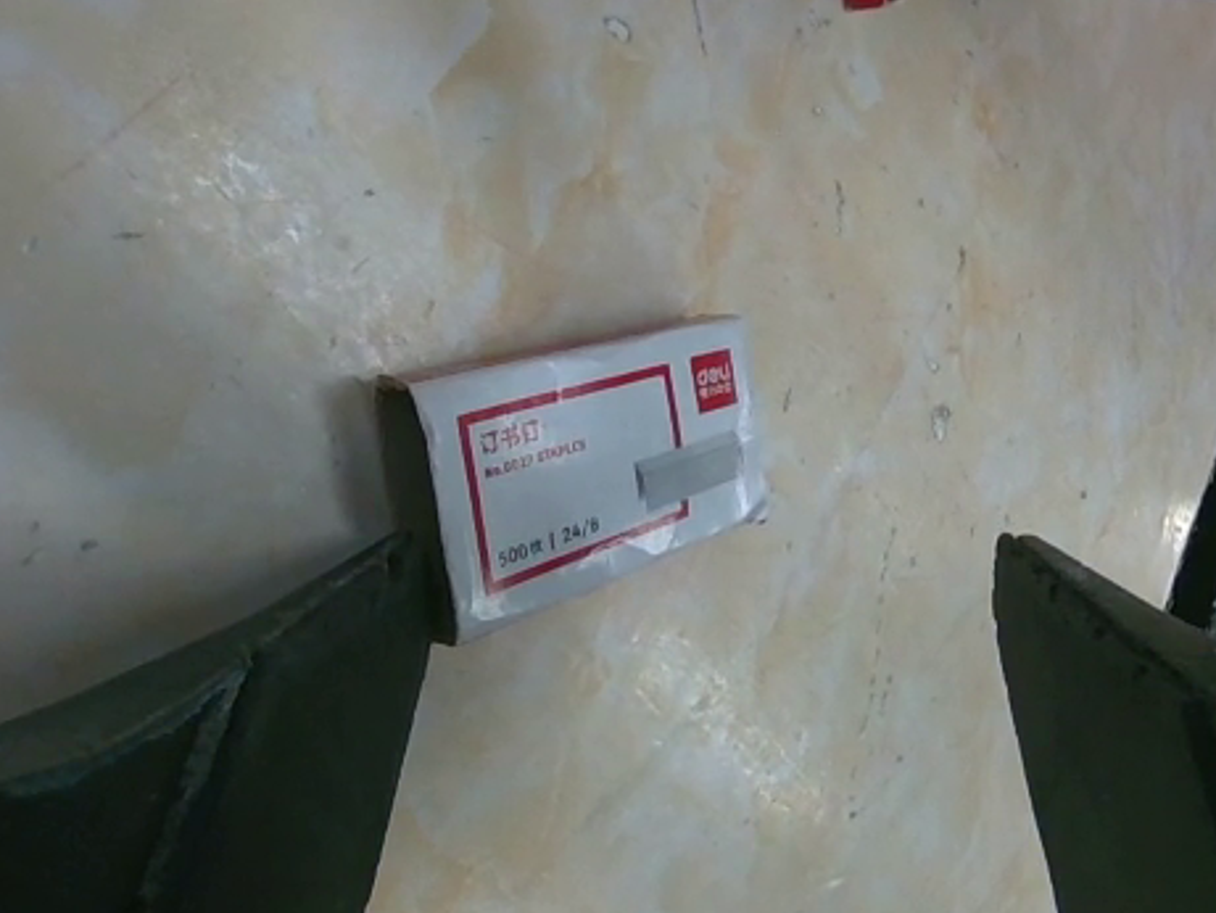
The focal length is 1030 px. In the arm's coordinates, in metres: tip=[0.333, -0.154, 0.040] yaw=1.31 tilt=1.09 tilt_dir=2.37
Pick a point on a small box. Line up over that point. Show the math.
Small box: at (581, 463)
Going straight down, the gripper lands at: (614, 552)
Error right in the picture ~ -0.007 m
Error up in the picture ~ 0.014 m
Picture right, in the arm's axes = (cos(yaw), sin(yaw)) = (cos(1.31), sin(1.31)) = (0.258, 0.966)
Picture up, in the arm's axes = (-sin(yaw), cos(yaw)) = (-0.966, 0.258)
Move = error right * picture right + error up * picture up = -0.007 * (0.258, 0.966) + 0.014 * (-0.966, 0.258) = (-0.015, -0.003) m
Goal = tip + move = (0.333, -0.154) + (-0.015, -0.003) = (0.318, -0.157) m
Length of the move = sqrt((-0.015)**2 + (-0.003)**2) = 0.015 m
Lined up already (within 0.02 m)? 0.015 < 0.02, so yes
